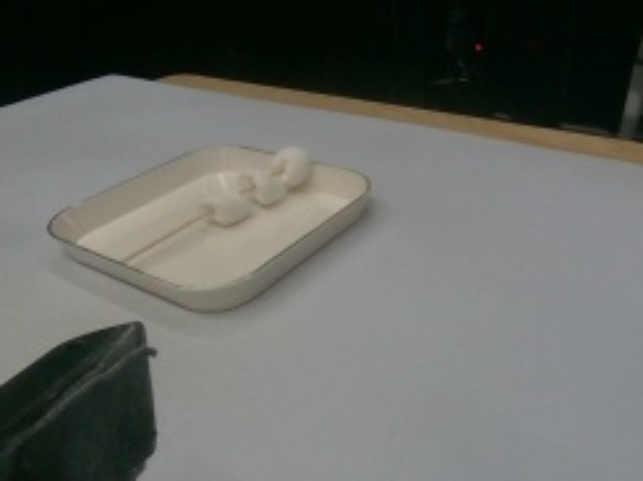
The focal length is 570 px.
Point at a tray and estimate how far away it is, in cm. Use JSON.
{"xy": [236, 286], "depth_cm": 26.6}
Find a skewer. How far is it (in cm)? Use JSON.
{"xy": [160, 236], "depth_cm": 33.8}
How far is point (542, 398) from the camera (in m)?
0.221
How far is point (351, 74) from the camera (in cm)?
163.2
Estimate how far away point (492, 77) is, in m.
1.815
